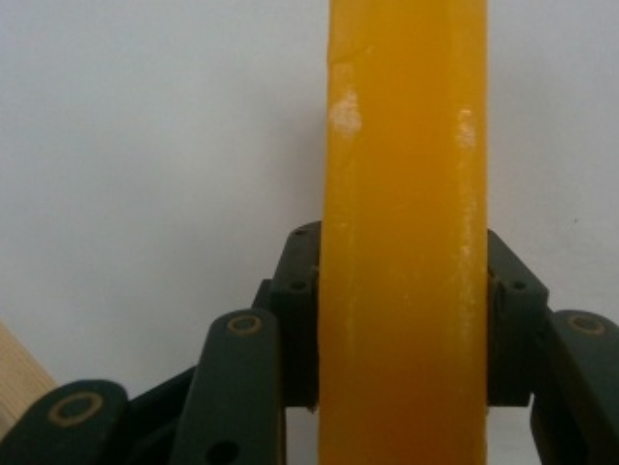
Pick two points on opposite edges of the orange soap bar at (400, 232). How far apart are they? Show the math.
Real size ≈ 2.8 cm
Edge pixels: (324, 232), (484, 232)
Size in the image = 484 − 324 = 160 px
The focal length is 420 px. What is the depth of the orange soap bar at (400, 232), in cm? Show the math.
Depth = focal length × real size / size in the image = 420 × 2.8 / 160 = 7.3 cm
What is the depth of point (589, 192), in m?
0.133
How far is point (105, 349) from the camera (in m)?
0.138
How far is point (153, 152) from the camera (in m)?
0.139
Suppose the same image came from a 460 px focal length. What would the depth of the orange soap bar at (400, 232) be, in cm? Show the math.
Depth = focal length × real size / size in the image = 460 × 2.8 / 160 = 8.1 cm
